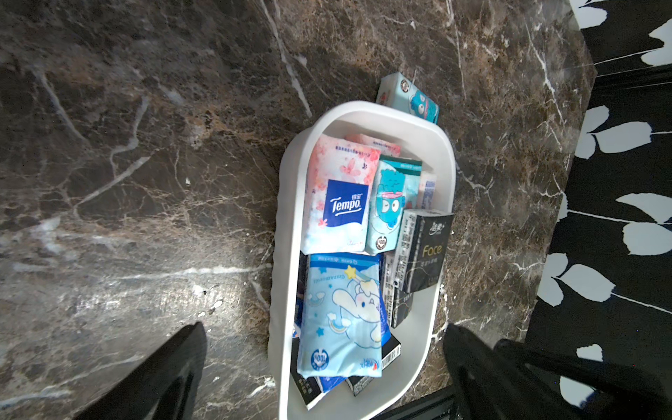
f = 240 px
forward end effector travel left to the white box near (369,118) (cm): 12
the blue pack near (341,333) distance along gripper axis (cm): 5
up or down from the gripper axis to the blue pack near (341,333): down
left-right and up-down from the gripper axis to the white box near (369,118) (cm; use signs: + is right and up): (3, 6)
